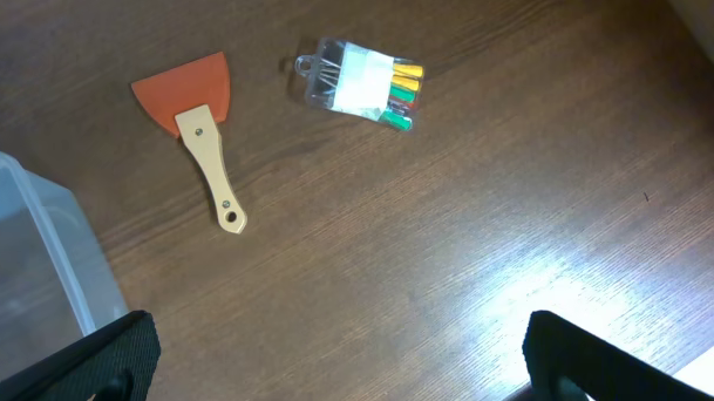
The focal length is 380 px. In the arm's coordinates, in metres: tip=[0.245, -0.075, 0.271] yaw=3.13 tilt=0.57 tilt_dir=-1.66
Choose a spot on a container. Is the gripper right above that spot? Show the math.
Container: at (42, 297)
Going straight down, the gripper lands at: (322, 265)
Gap right in the image ≈ -0.268 m
Gap up in the image ≈ -0.032 m
Image right, in the arm's axes = (cos(yaw), sin(yaw)) = (cos(3.13), sin(3.13)) = (-1.000, 0.012)
Image up, in the arm's axes = (-sin(yaw), cos(yaw)) = (-0.012, -1.000)
Move = gap right × image right + gap up × image up = -0.268 × (-1.000, 0.012) + (-0.032) × (-0.012, -1.000) = (0.268, 0.029) m
New position = tip + move = (0.245, -0.075) + (0.268, 0.029) = (0.513, -0.046) m
Distance to move = √(0.268² + 0.029²) = 0.270 m
Lined up (within 0.02 m)? 0.270 ≥ 0.02, so no
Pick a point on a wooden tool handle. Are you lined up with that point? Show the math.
Wooden tool handle: at (199, 133)
Going straight down, the gripper lands at: (322, 265)
Gap right in the image ≈ -0.121 m
Gap up in the image ≈ 0.128 m
Image right, in the arm's axes = (cos(yaw), sin(yaw)) = (cos(3.13), sin(3.13)) = (-1.000, 0.012)
Image up, in the arm's axes = (-sin(yaw), cos(yaw)) = (-0.012, -1.000)
Move = gap right × image right + gap up × image up = -0.121 × (-1.000, 0.012) + 0.128 × (-0.012, -1.000) = (0.119, -0.129) m
New position = tip + move = (0.245, -0.075) + (0.119, -0.129) = (0.364, -0.204) m
Distance to move = √(0.119² + (-0.129)²) = 0.176 m
Lined up (within 0.02 m)? 0.176 ≥ 0.02, so no
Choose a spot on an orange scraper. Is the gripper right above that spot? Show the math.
Orange scraper: at (183, 94)
Going straight down, the gripper lands at: (322, 265)
Gap right in the image ≈ -0.144 m
Gap up in the image ≈ 0.171 m
Image right, in the arm's axes = (cos(yaw), sin(yaw)) = (cos(3.13), sin(3.13)) = (-1.000, 0.012)
Image up, in the arm's axes = (-sin(yaw), cos(yaw)) = (-0.012, -1.000)
Move = gap right × image right + gap up × image up = -0.144 × (-1.000, 0.012) + 0.171 × (-0.012, -1.000) = (0.142, -0.173) m
New position = tip + move = (0.245, -0.075) + (0.142, -0.173) = (0.387, -0.248) m
Distance to move = √(0.142² + (-0.173)²) = 0.224 m
Lined up (within 0.02 m)? 0.224 ≥ 0.02, so no
